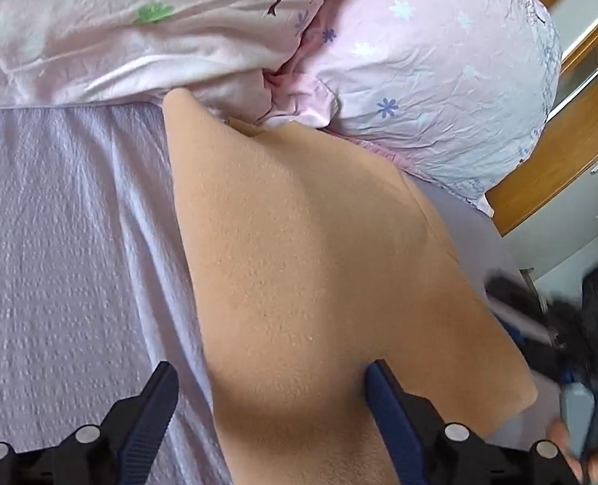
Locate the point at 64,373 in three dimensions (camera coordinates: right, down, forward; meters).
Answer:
(-0.091, 0.049, 0.101)

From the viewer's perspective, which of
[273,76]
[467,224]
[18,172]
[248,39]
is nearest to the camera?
[18,172]

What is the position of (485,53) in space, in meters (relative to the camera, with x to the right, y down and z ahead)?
(0.201, -0.208, 0.279)

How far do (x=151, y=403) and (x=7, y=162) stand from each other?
0.518ft

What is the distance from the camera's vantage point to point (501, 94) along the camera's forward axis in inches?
12.66

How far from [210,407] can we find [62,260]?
0.094m

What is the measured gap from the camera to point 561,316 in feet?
0.506

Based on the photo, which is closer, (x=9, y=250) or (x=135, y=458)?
(x=135, y=458)

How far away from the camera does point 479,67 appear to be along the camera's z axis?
28.9cm

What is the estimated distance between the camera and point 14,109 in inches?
5.89

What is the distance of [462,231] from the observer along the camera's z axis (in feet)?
1.445

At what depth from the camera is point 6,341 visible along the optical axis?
91 mm

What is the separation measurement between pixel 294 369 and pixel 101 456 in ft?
0.237

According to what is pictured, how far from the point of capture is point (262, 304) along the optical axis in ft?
0.411

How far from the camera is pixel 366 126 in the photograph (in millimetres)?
339

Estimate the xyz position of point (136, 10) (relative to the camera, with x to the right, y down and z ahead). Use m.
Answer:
(-0.091, -0.144, 0.148)

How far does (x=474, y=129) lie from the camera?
0.361 meters

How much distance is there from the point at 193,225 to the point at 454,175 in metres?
0.425

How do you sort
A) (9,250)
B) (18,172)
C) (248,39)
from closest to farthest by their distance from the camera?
(9,250)
(18,172)
(248,39)

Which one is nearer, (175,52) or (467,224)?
(175,52)

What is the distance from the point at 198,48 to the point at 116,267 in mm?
156

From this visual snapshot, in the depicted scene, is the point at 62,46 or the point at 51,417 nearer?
the point at 51,417

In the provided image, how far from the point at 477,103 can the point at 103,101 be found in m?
0.368
